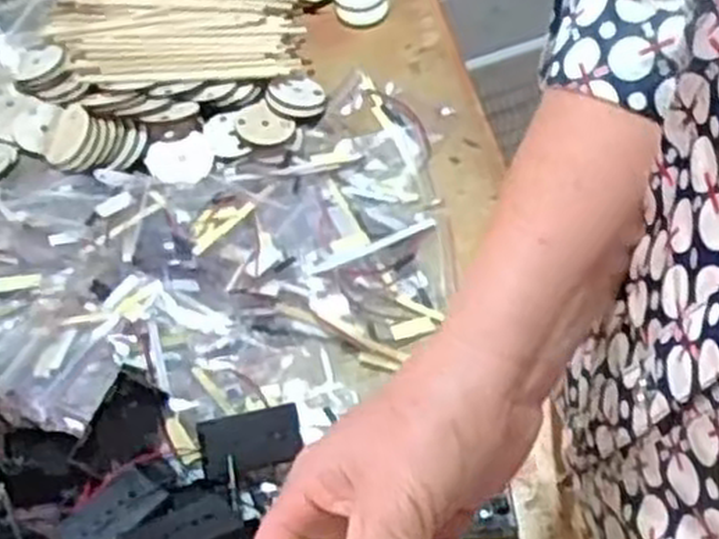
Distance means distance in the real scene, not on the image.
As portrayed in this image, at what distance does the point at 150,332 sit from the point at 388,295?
6.12 inches

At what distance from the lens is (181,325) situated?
1.914ft

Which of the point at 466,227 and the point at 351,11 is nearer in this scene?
the point at 466,227

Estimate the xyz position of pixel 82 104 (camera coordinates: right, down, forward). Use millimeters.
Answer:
(-199, -118, 682)

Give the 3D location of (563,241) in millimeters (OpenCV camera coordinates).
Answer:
(72, -10, 336)

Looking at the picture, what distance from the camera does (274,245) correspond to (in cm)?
62.8

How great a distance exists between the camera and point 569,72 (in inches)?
14.11

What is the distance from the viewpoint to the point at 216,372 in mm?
568

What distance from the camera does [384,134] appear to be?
27.39 inches

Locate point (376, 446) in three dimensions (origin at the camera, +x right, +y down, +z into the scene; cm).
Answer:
(0.6, 6.0, 32.9)

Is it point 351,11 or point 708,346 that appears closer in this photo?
point 708,346

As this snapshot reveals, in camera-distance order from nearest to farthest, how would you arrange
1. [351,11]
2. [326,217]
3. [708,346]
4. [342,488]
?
[708,346], [342,488], [326,217], [351,11]

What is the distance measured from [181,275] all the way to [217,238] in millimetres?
33

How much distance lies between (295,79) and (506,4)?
1243mm

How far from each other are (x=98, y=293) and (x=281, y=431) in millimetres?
143

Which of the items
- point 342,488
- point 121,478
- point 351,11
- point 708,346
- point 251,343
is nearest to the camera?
point 708,346

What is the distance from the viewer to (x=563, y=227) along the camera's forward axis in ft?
1.103

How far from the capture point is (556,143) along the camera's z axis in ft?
1.156

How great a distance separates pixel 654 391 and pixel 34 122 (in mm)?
536

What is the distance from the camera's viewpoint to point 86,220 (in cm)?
61.6

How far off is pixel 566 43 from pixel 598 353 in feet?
0.397

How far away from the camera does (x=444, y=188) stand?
26.68 inches
